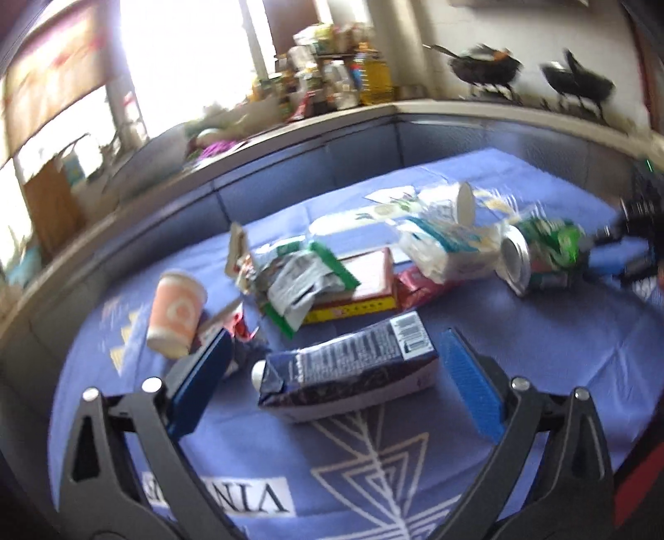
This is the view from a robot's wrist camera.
**Between the crushed green can at (540, 258) and pixel (316, 282), what's the distance?**
20.3 cm.

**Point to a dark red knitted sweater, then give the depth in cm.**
Not found.

**hey which is further back, pixel (229, 94) or pixel (269, 141)**
Pixel (229, 94).

**Point to the peach paper cup, then give the depth in cm.**
(176, 312), 22.9 cm

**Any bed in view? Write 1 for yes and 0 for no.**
0

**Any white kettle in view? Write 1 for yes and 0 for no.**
0

**how far between pixel (456, 447) and the blue-clothed worktop at (540, 349)**
11.2 cm.

**Estimate how far from the lens pixel (239, 406) is.**
18.7 cm.

**How far into the scene is the crumpled green-edged packet, counting from the camera?**
21.2 cm.

